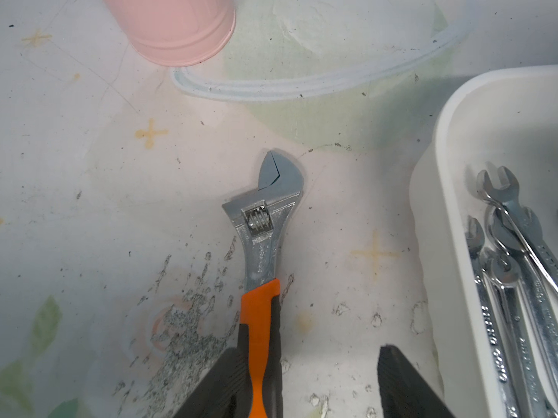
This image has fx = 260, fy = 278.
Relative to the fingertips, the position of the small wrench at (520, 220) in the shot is higher.
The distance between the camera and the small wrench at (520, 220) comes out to 18.4 centimetres.
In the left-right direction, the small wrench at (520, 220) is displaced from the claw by 14.9 centimetres to the right.
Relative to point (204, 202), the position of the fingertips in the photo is lower.
